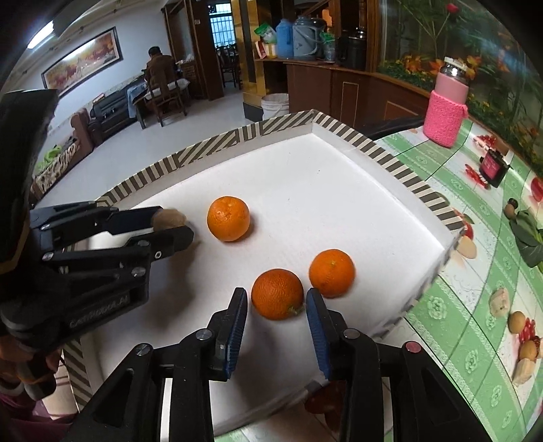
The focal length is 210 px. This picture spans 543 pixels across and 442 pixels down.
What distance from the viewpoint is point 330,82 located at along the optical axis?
0.99 metres

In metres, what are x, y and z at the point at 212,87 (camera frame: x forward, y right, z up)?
(2.675, -1.008, 2.550)

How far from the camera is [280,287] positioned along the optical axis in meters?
0.12

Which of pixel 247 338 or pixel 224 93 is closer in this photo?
pixel 247 338

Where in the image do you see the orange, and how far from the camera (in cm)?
(277, 294), 11.5 cm

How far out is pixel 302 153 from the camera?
0.23 metres

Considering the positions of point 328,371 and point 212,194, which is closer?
point 328,371

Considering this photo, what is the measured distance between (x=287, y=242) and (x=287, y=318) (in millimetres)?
60

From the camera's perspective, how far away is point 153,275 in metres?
0.15

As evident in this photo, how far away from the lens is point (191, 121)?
2292 millimetres

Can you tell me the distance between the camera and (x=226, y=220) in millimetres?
145

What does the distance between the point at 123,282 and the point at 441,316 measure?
217mm

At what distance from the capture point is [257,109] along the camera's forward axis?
73.36 inches

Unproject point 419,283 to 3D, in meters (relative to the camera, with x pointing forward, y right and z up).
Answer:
(0.132, 0.114, -0.032)

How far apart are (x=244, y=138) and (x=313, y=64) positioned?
4.284 ft

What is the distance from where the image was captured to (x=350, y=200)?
18.7cm

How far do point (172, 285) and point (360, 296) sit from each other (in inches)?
5.53

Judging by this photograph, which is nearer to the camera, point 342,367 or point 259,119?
point 342,367

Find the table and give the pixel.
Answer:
[475,340]

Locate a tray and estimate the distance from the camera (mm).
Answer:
(400, 170), 170 mm
